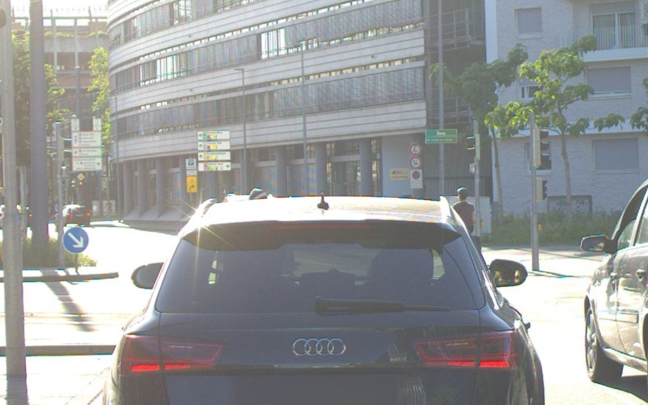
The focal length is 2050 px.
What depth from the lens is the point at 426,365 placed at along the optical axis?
7.63m

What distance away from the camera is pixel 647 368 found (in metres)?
14.2

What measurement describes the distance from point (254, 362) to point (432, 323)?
679 millimetres

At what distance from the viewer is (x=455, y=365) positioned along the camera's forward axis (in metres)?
7.64

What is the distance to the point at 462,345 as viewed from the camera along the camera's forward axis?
24.7 ft

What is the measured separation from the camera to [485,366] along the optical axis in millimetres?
7617

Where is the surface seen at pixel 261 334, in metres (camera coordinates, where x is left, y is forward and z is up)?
(0.23, 7.56, -0.48)

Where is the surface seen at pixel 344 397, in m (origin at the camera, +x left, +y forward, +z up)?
(-0.07, 7.53, -0.71)

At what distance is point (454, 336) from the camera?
7.61 meters

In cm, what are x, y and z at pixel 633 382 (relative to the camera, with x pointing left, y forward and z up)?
(-227, 1496, -131)

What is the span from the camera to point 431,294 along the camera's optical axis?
7717 millimetres

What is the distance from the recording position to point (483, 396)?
7.55m

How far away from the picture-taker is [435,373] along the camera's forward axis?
7.55 metres
